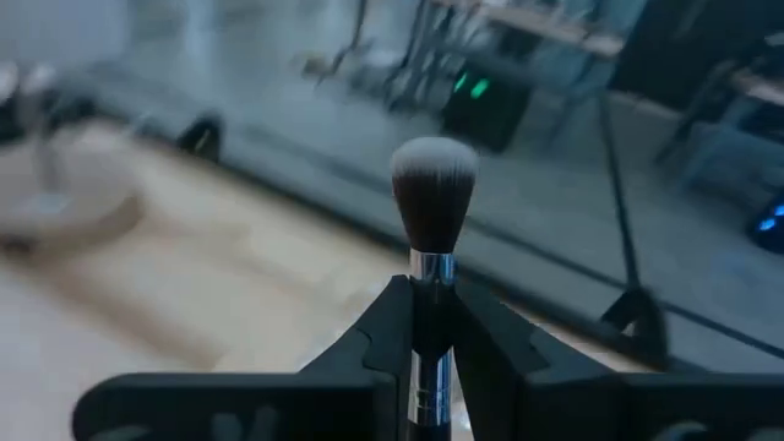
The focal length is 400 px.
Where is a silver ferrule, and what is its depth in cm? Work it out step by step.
Position in the image: (431, 265)
Edges: (411, 264), (453, 270)
Apparent size = √((453 − 411)² + (270 − 264)²) = 42 px
Real size ≈ 1.1 cm
Depth = focal length × real size / apparent size = 400 × 1.1 / 42 = 10.5 cm
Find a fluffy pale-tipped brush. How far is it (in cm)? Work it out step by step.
Position in the image: (434, 163)
Edges: (434, 137), (434, 252)
Apparent size = 252 − 137 = 115 px
Real size ≈ 2.9 cm
Depth = focal length × real size / apparent size = 400 × 2.9 / 115 = 10.1 cm
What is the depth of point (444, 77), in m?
2.827
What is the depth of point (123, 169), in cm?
41.4
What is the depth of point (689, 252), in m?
2.275
